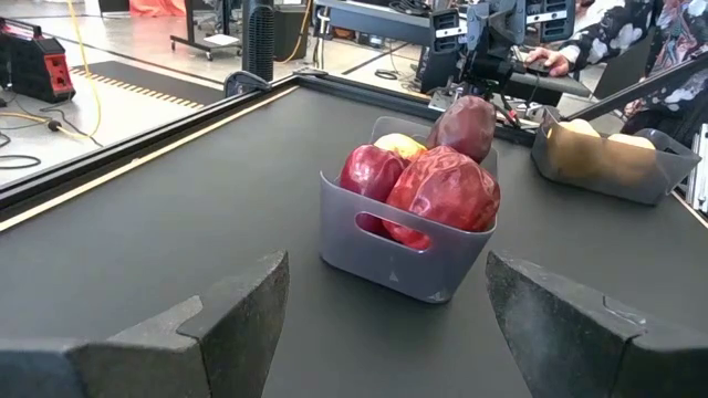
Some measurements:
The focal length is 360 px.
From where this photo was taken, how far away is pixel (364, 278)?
Approximately 30.8 cm

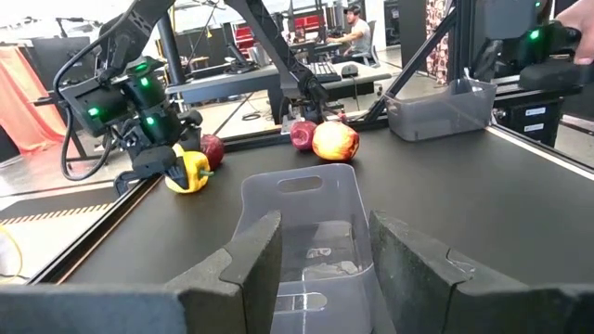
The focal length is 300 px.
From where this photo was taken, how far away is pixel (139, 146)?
Approximately 51.0 cm

